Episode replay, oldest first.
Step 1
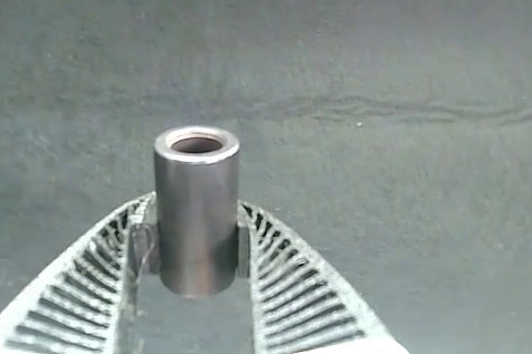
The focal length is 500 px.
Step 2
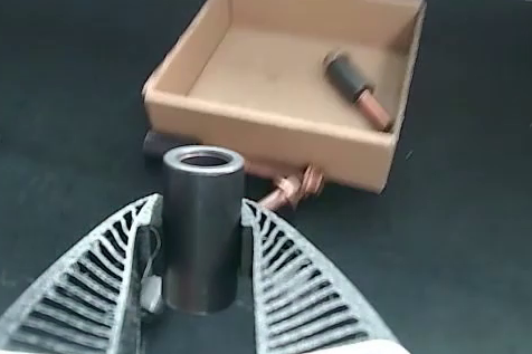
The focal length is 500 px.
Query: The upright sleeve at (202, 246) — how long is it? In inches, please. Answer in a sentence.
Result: The object referred to as the upright sleeve at (202, 246) is roughly 1.6 inches long.
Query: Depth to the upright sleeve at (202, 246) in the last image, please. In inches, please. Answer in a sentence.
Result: The image puts the upright sleeve at (202, 246) in the last image at a depth of 4.7 inches.
